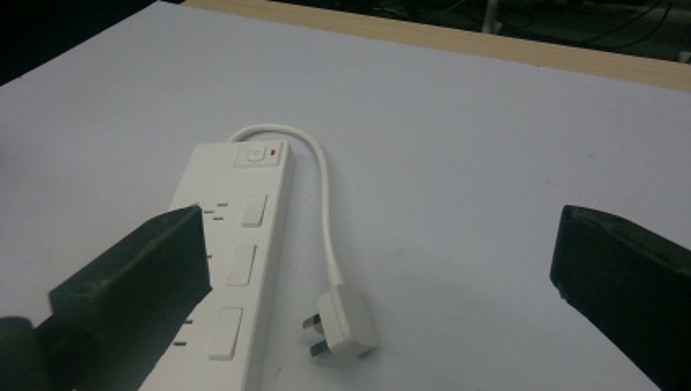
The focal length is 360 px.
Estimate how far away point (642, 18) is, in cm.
152.5
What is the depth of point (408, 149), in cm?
32.1
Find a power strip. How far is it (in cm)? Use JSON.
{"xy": [237, 181], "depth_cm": 27.9}
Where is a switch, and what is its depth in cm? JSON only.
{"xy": [224, 338], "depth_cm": 20.1}
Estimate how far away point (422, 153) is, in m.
0.317
